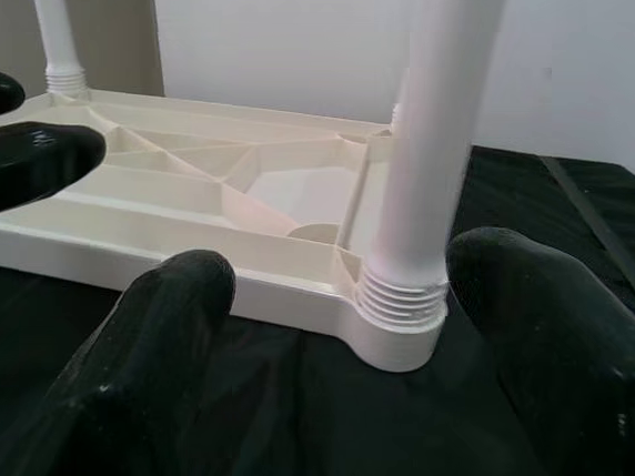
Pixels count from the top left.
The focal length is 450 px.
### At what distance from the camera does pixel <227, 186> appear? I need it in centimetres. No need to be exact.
31 centimetres.

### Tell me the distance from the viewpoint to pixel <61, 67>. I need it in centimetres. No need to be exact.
Estimated at 50 centimetres.

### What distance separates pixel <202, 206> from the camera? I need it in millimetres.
Roughly 301 millimetres.

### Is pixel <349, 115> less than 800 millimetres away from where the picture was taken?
Yes.

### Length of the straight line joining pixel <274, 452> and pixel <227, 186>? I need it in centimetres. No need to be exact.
About 19 centimetres apart.

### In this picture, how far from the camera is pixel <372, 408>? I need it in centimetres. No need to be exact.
19 centimetres from the camera.

